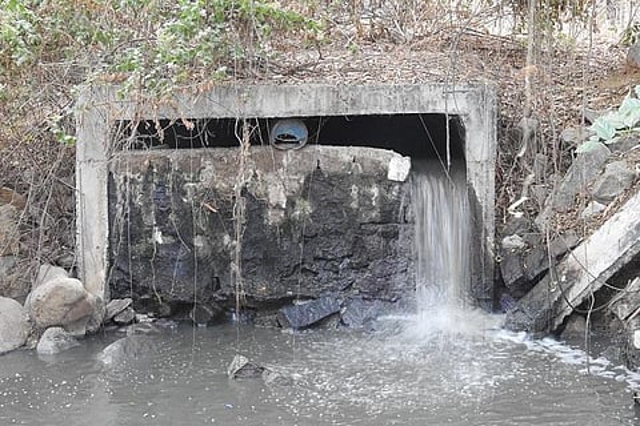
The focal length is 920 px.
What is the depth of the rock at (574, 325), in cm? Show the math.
Opposite edges: (560, 335), (584, 334)
Real size ~ 19.9 cm
Size in pixels = sqrt((584 - 560)**2 + (335 - 334)**2) = 24 px
Depth = focal length * real size / size in pixels = 920 * 19.9 / 24 = 762.8 cm
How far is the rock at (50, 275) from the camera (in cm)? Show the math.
Opposite edges: (32, 286), (69, 273)
Real size ~ 34.3 cm
Size in pixels = sqrt((69 - 32)**2 + (286 - 273)**2) = 39 px
Depth = focal length * real size / size in pixels = 920 * 34.3 / 39 = 809.1 cm
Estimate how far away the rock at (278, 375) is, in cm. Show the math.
Opposite edges: (261, 373), (294, 382)
Real size ~ 24.8 cm
Size in pixels = sqrt((294 - 261)**2 + (382 - 373)**2) = 34 px
Depth = focal length * real size / size in pixels = 920 * 24.8 / 34 = 671.1 cm
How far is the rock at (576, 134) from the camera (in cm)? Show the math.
Opposite edges: (560, 135), (590, 135)
Real size ~ 26.8 cm
Size in pixels = 590 - 560 = 30 px
Depth = focal length * real size / size in pixels = 920 * 26.8 / 30 = 821.9 cm
